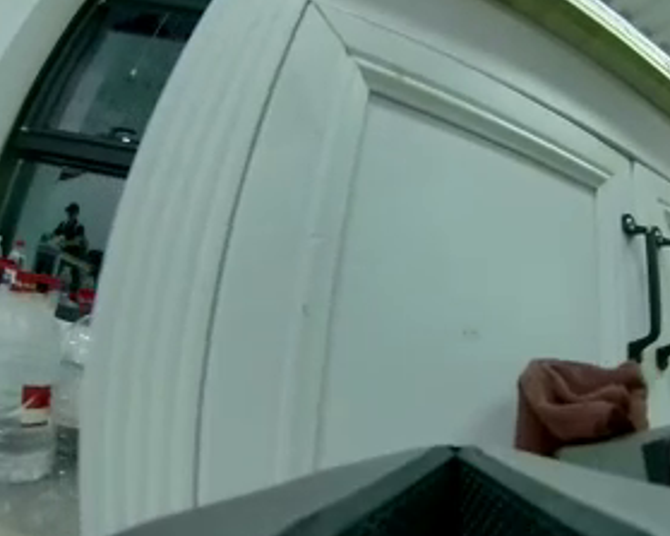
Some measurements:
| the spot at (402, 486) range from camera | 0.082 m. |
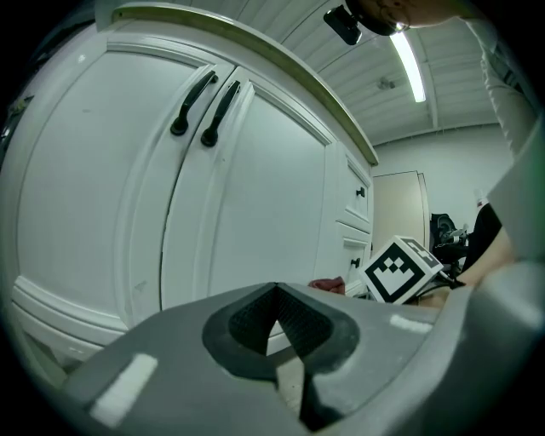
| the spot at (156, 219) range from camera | 0.100 m. |
